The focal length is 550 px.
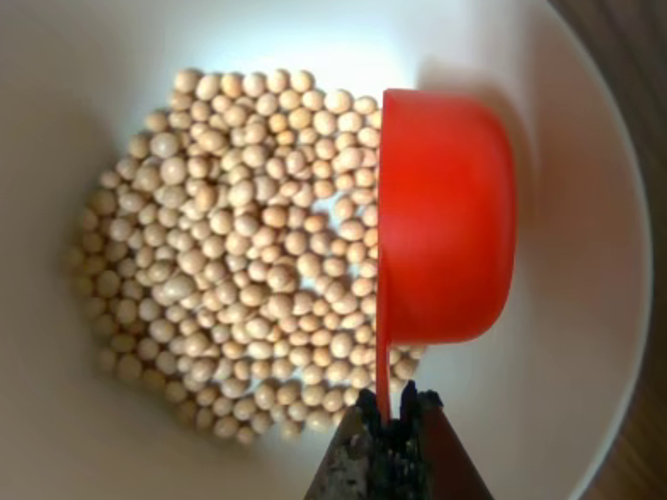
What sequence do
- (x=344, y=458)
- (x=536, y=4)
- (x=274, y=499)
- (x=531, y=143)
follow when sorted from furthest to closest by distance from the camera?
1. (x=274, y=499)
2. (x=531, y=143)
3. (x=536, y=4)
4. (x=344, y=458)

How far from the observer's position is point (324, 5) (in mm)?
144

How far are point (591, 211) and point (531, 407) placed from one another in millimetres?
55

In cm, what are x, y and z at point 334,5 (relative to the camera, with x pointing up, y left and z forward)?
(6.4, -0.1, 14.4)

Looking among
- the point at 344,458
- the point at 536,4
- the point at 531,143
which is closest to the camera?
the point at 344,458

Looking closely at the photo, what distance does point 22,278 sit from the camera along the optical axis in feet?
0.49

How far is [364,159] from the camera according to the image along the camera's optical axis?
17.5cm

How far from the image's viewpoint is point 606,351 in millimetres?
131

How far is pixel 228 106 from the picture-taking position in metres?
0.17

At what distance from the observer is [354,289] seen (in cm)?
17.6

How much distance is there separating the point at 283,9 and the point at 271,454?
13.2cm

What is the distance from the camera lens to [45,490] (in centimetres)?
13.1

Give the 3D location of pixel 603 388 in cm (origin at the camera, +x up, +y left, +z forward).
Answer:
(-3.4, -6.6, 13.0)

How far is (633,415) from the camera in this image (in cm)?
24.1

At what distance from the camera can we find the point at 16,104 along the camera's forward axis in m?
0.13

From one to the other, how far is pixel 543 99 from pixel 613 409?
0.252 feet

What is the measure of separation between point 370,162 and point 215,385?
8.5 centimetres

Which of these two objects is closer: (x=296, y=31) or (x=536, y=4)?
(x=536, y=4)

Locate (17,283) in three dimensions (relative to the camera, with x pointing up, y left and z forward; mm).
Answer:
(-8, 80, 148)

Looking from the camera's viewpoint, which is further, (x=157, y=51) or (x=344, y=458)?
(x=157, y=51)

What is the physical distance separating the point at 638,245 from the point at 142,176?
13.4cm

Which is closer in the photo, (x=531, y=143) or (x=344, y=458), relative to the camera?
(x=344, y=458)

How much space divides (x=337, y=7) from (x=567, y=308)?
100 mm
